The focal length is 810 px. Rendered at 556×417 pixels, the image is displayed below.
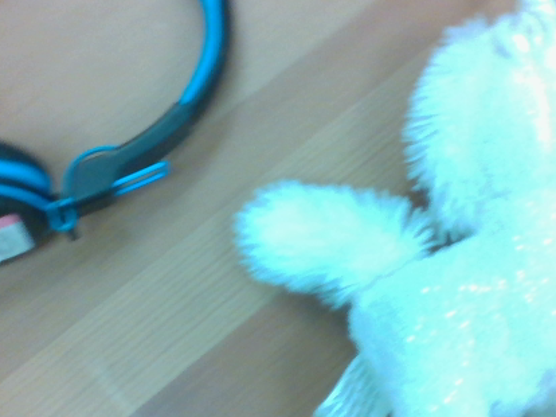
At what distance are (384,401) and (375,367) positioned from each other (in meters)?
0.021

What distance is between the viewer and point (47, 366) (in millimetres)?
324

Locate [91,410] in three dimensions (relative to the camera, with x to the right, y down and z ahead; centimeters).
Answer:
(-7.4, 8.0, 32.1)

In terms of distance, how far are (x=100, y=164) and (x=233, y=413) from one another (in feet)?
0.363

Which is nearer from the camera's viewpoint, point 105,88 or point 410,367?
point 410,367

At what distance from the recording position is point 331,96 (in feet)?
1.149

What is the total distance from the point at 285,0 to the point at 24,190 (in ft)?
0.466

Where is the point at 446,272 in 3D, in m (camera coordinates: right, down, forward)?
(0.054, 0.020, 0.259)

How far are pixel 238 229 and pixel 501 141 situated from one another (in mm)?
117

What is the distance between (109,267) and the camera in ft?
1.093

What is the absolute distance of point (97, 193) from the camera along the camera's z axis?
31.0 cm

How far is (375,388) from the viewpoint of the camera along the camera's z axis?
0.924ft

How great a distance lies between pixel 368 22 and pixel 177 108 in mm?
94

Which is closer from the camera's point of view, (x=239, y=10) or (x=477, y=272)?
(x=477, y=272)

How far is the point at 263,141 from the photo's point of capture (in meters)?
0.346

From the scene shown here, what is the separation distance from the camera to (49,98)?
0.348 m

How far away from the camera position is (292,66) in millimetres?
353

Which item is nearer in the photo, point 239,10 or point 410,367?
point 410,367

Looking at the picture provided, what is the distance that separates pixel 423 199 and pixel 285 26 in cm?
9.6

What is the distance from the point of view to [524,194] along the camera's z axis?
10.40 inches

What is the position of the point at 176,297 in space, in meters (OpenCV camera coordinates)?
(-0.041, 0.037, 0.331)
